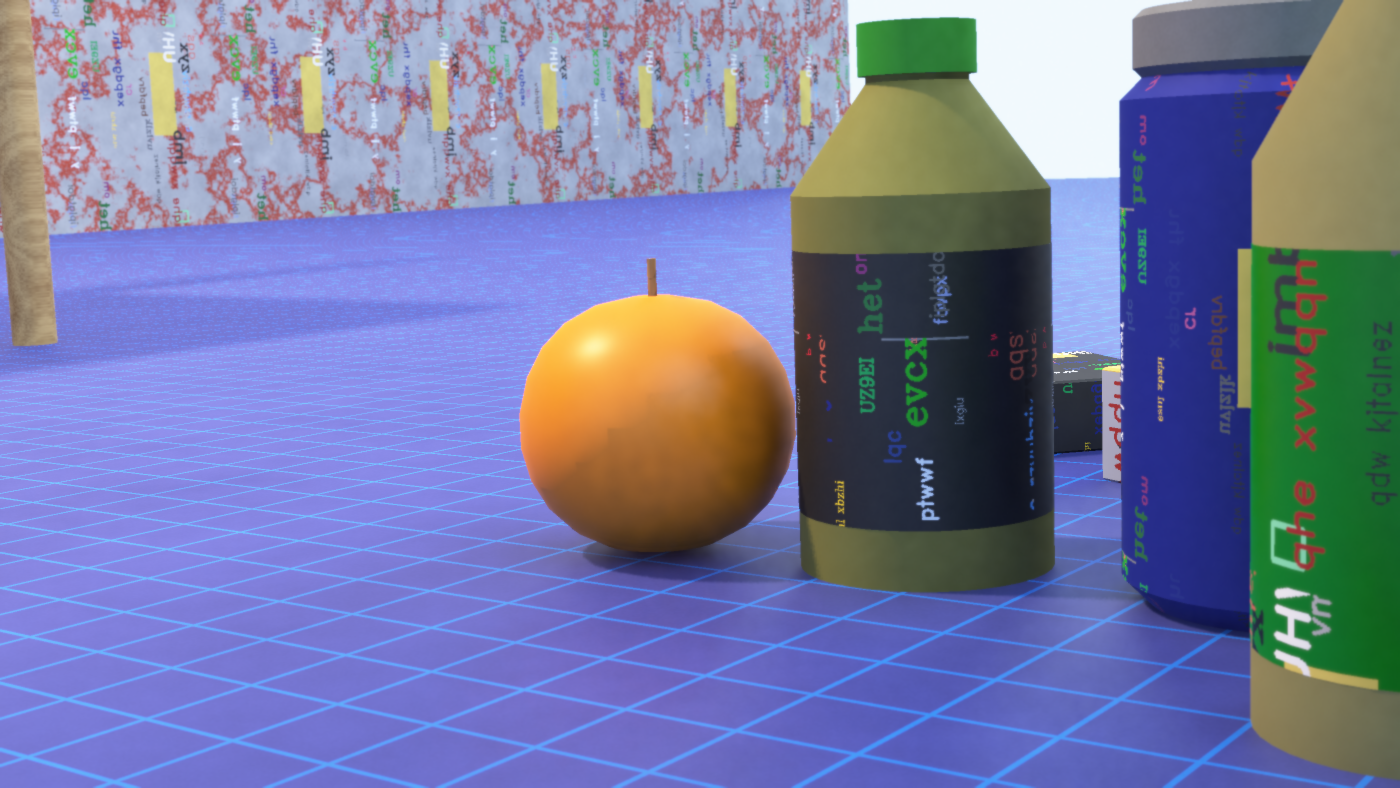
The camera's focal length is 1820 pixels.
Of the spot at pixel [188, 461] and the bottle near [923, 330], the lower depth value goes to the bottle near [923, 330].
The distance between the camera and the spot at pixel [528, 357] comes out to 100.0 centimeters.
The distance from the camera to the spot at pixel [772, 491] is 48.8 centimeters.
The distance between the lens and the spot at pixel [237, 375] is 96.4 centimeters.
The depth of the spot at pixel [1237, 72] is 37.9 centimeters.
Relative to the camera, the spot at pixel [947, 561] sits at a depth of 43.9 centimeters.
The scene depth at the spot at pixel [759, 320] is 117.1 centimeters.
